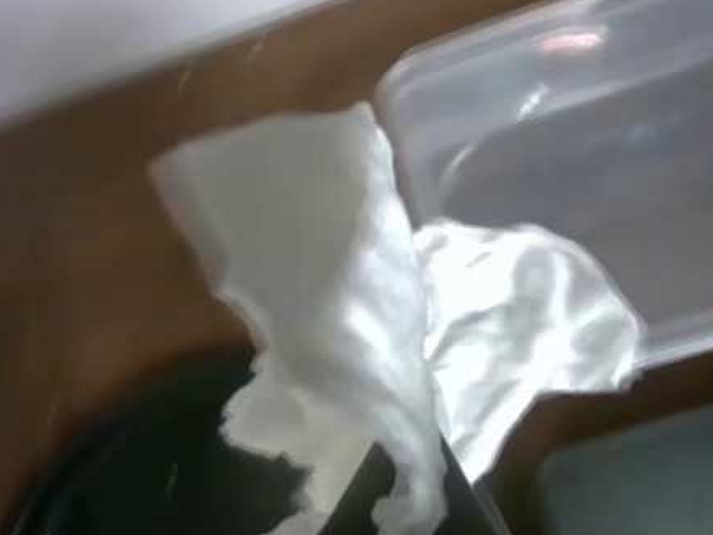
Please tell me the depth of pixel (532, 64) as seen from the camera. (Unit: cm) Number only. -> 36.9
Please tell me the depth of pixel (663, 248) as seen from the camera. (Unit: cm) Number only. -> 32.6
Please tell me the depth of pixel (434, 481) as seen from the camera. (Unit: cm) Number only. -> 7.0
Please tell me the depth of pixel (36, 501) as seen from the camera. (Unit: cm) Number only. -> 38.6
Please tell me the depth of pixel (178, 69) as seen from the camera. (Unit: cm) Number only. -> 44.1
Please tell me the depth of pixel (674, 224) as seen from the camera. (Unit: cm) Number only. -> 32.8
